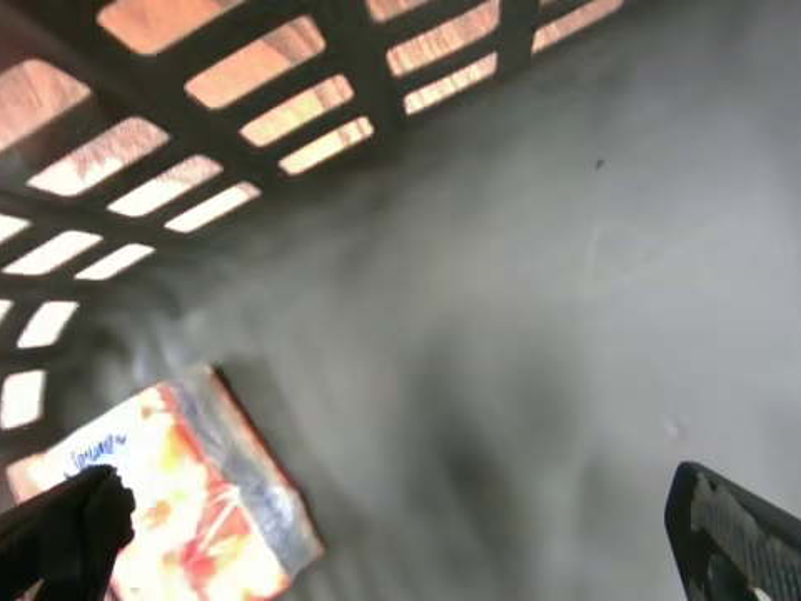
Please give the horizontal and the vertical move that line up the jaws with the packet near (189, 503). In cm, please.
Lining up the fingers on the packet near (189, 503) means moving them 5.7 centimeters left and 4.3 centimeters down.

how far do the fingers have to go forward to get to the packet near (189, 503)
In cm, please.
The approach depth from the fingertips to the packet near (189, 503) is about 3.8 centimeters.

